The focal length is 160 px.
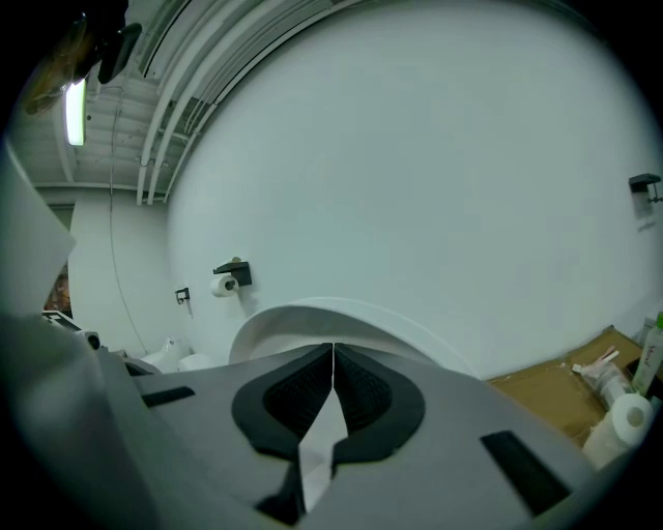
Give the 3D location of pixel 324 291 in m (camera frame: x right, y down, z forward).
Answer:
(-0.025, 0.071, 0.447)

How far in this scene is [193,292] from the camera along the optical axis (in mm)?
1031

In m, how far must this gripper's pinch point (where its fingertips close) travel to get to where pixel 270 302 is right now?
0.518

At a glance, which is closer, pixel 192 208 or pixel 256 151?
pixel 256 151

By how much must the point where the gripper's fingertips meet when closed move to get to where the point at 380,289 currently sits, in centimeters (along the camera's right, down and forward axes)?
(12.3, 0.3, 26.7)

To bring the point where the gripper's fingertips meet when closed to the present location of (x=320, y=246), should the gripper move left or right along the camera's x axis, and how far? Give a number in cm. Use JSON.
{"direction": "left", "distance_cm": 2.9}

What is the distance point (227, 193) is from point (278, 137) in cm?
39.4

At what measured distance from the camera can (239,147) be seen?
2.022ft

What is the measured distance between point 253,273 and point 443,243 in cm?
65.0

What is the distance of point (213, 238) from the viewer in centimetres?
75.9

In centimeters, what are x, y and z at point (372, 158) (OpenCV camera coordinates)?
(10.1, -28.0, 35.1)

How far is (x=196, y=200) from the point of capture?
2.987ft

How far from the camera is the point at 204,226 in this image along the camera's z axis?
2.708ft

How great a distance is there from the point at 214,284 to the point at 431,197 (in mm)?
804

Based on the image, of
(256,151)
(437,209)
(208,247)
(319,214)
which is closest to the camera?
(437,209)

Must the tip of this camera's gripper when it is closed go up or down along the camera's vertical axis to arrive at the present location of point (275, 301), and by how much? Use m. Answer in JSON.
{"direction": "down", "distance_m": 0.076}

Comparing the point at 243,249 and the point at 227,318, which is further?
the point at 227,318

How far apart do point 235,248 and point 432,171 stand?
78.0 centimetres

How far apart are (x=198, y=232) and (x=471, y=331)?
1.464 m

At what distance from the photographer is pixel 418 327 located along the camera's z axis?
1.097ft

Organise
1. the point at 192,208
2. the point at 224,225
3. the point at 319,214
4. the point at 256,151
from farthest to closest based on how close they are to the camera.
the point at 192,208, the point at 224,225, the point at 256,151, the point at 319,214

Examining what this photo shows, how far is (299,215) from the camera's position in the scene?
0.468 m

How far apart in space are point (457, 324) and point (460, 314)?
26mm

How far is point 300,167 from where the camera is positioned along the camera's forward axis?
45.3 cm

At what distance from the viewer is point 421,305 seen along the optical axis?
1.087ft

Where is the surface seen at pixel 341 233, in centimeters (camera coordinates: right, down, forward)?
(2.1, -8.9, 40.9)

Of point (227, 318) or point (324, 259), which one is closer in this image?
point (324, 259)
